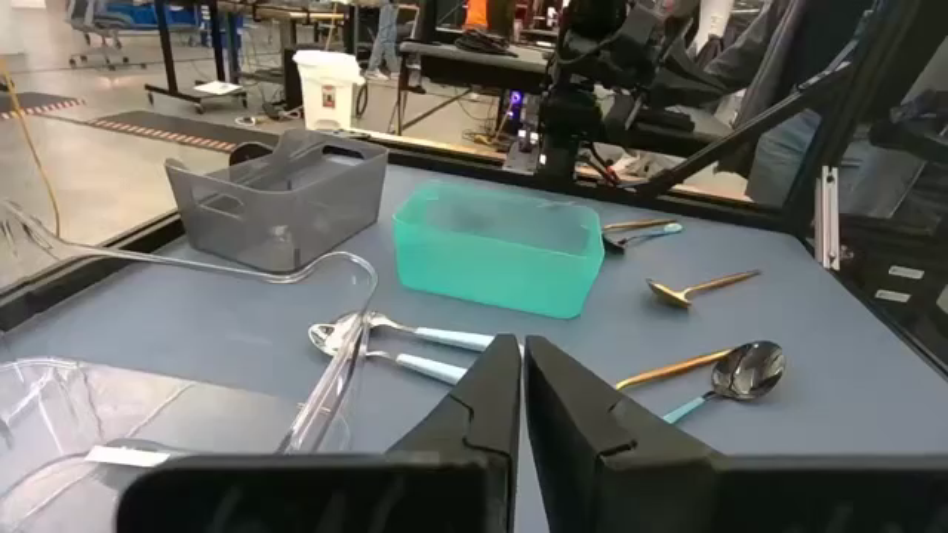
Q: For a grab at the centre of this view, which way should the robot correct to get the grey bin @ (282, 200), left or right?
A: Left.
Q: Pushing it toward the image centre, which direction does the grey bin @ (282, 200) go: left or right?
A: Right.
